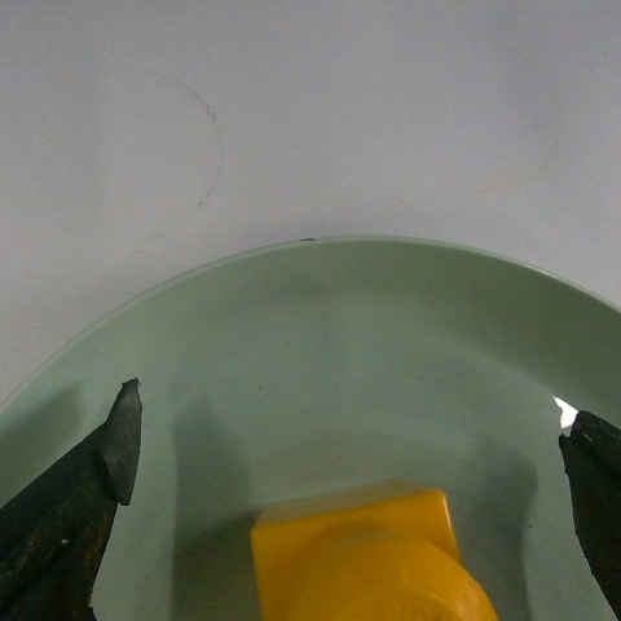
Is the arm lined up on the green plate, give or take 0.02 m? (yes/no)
yes
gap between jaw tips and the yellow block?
around 0.027 m
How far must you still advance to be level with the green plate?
around 0.027 m
